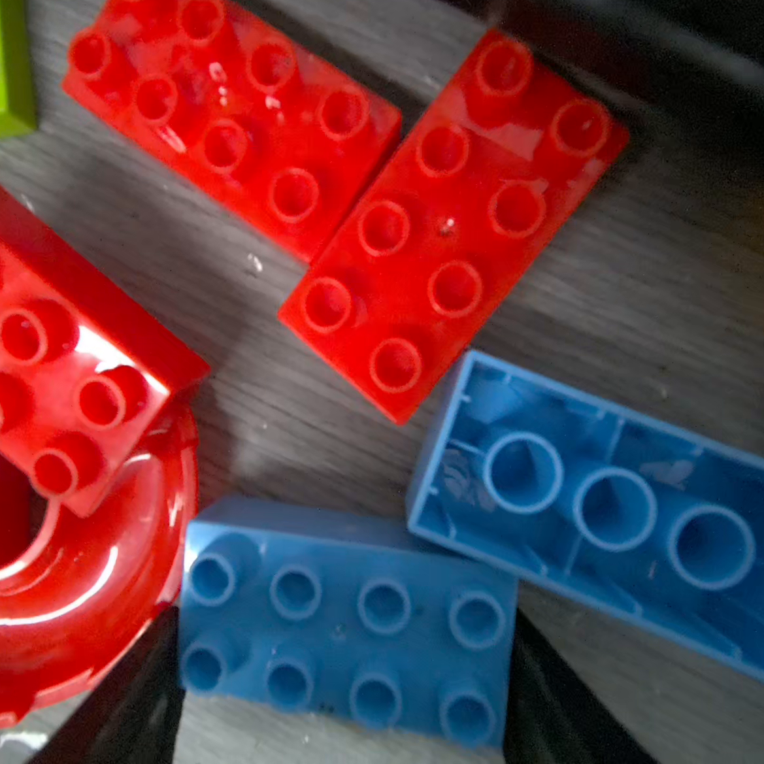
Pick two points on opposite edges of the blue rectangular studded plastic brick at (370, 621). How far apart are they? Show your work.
Physical size: about 6.0 cm
Edge pixels: (183, 586), (511, 648)
Size in pixels = sqrt((511 - 183)^2 + (648 - 586)^2) = 334 px
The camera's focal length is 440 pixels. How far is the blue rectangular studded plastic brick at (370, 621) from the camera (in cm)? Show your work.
Distance = focal length * physical size / size in pixels = 440 * 6.0 / 334 = 7.9 cm
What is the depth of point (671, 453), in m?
0.08
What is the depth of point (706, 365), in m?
0.09
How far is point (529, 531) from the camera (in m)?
0.08
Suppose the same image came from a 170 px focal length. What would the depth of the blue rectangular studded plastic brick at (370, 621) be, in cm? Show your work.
Distance = focal length * physical size / size in pixels = 170 * 6.0 / 334 = 3.1 cm
